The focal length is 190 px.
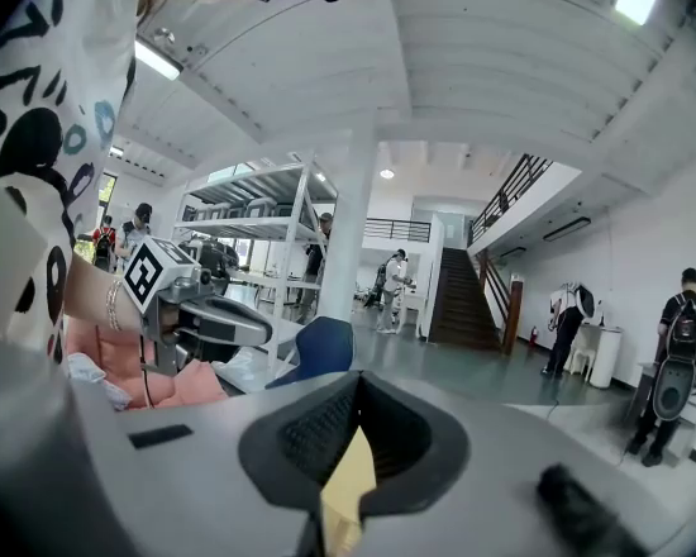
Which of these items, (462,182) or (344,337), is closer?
(344,337)

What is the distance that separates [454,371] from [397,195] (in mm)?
7116

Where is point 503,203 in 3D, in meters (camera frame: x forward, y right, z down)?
(3.904, 4.032, -2.004)

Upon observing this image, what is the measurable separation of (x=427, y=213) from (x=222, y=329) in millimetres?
8181

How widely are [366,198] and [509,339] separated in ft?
10.963

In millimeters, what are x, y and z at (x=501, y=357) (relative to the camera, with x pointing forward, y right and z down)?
(2393, 2463, 1287)

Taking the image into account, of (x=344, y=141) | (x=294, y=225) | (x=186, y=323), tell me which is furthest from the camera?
(x=344, y=141)

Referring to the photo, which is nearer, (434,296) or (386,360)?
(386,360)

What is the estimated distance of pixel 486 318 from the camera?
3394 millimetres

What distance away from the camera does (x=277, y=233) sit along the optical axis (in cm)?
177.7

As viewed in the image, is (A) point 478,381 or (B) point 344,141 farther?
(B) point 344,141

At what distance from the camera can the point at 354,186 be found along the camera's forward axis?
1.597 meters

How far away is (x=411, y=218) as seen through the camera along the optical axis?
285.64 inches

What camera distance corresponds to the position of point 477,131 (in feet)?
4.208

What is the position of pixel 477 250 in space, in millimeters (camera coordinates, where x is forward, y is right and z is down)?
(5134, 4013, -898)

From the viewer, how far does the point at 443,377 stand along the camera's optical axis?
68.91 inches

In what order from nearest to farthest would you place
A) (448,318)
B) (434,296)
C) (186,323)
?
(186,323) → (434,296) → (448,318)

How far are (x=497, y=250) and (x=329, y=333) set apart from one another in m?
5.489

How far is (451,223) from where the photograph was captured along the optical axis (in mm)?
6910

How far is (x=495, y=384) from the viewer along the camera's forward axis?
1526mm

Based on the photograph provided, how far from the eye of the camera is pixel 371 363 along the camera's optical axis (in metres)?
2.050

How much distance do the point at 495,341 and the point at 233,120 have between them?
17.341ft

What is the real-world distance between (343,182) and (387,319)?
9.018 feet
